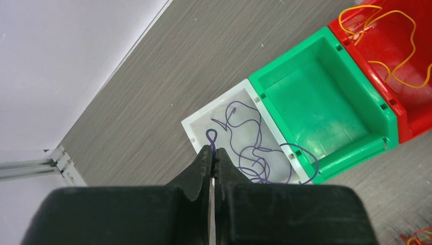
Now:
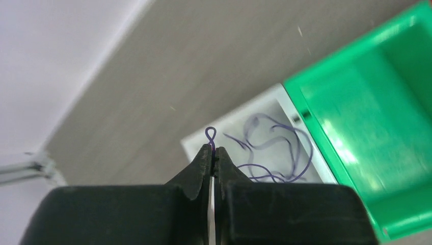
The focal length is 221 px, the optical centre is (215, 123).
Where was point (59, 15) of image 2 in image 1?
[86, 36]
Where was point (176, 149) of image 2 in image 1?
[175, 135]
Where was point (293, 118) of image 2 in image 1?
[256, 100]
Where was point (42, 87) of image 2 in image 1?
[66, 91]
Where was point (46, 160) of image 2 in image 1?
[62, 156]
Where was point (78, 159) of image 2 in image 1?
[91, 151]
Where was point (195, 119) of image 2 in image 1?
[189, 112]
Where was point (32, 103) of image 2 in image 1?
[56, 105]
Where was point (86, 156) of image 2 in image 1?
[99, 148]
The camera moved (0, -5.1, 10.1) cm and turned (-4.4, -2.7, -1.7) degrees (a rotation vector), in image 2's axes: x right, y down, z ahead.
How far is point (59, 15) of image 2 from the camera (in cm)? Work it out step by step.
Match in image 1: (86, 36)
Lens distortion: small
Without the rotation = (86, 36) rotated by (4.4, 2.7, 1.7) degrees = (98, 15)
Disparity in x = 98 − 59 = 39 px
Pixels from centre = 98 − 215 = -117 px
Depth = (focal length × move right − pixels from centre × move ahead) / disparity = (221 × 0 − (-117) × 10.1) / 39 = (0 − (-1181.7)) / 39 = 1181.7 / 39 = 30.3 cm
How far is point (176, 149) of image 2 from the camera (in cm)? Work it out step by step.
Match in image 1: (175, 135)
Lens distortion: small
Without the rotation = (175, 135) rotated by (4.4, 2.7, 1.7) degrees = (186, 117)
Disparity in y = 117 − 149 = -32 px
Pixels from centre = 117 − 123 = -6 px
Depth = (focal length × move down − pixels from centre × move ahead) / disparity = (221 × (-5.1) − (-6) × 10.1) / (-32) = (-1127.1 − (-60.6)) / (-32) = -1066.5 / (-32) = 33.3 cm
